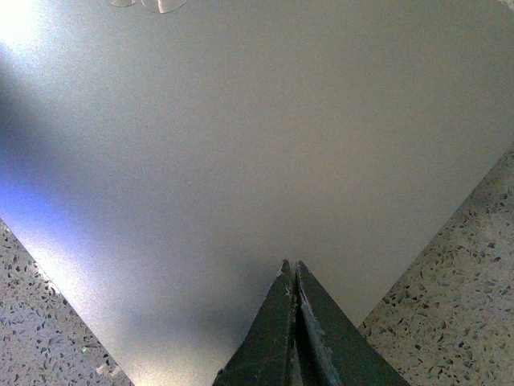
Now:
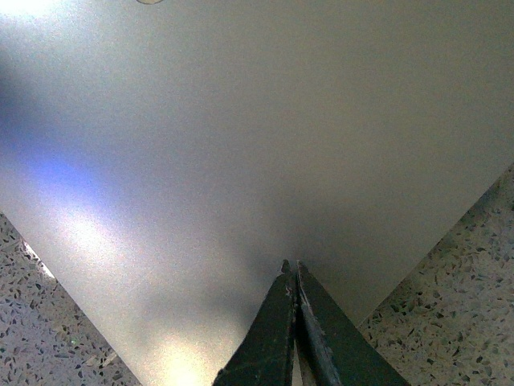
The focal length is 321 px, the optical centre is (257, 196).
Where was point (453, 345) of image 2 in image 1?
[437, 332]
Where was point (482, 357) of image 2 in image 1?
[463, 342]
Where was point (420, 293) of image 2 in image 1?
[407, 286]
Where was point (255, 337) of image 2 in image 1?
on the gripper
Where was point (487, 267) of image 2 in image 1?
[466, 263]
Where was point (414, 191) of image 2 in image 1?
[398, 197]
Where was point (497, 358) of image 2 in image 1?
[477, 343]
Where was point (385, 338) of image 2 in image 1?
[377, 326]
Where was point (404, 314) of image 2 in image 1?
[394, 305]
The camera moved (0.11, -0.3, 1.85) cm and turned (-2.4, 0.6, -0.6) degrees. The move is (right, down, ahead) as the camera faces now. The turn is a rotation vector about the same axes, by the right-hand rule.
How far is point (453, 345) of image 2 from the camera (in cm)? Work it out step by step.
In image 1: (437, 332)
Lens distortion: small
Without the rotation = (437, 332) rotated by (2.4, -0.6, 0.6) degrees = (428, 317)
Disparity in y = 317 - 345 = -28 px
Pixels from centre = 317 - 196 = 121 px
Depth = (focal length * move down - pixels from centre * move ahead) / disparity = (321 * (-0.3) - 121 * 1.85) / (-28) = (-96.3 - 223.85) / (-28) = -320.15 / (-28) = 11.4 cm
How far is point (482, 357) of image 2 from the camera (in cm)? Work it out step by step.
In image 1: (463, 342)
Lens distortion: small
Without the rotation = (463, 342) rotated by (2.4, -0.6, 0.6) degrees = (453, 327)
Disparity in y = 327 - 357 = -30 px
Pixels from centre = 327 - 196 = 131 px
Depth = (focal length * move down - pixels from centre * move ahead) / disparity = (321 * (-0.3) - 131 * 1.85) / (-30) = (-96.3 - 242.35) / (-30) = -338.65 / (-30) = 11.3 cm
